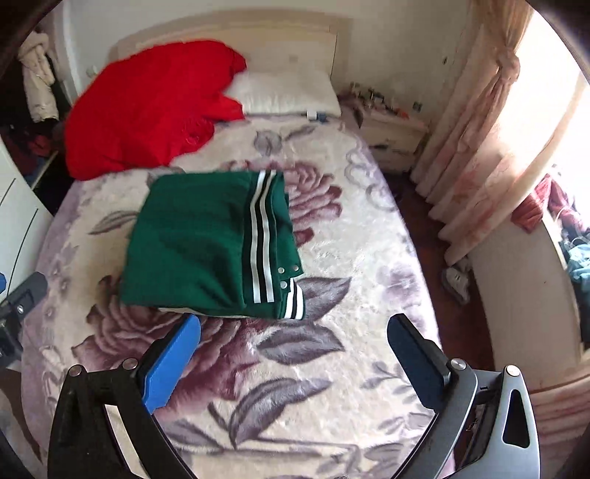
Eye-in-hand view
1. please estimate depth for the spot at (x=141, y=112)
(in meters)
around 0.655 meters
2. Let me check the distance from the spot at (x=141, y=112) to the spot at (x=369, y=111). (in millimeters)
around 1200 millimeters
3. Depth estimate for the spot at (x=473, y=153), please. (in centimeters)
around 88.5 centimeters
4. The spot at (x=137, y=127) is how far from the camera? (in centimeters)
around 65.7 centimeters
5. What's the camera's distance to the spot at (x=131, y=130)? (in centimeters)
around 64.1 centimeters
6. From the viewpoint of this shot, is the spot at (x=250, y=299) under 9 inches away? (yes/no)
no
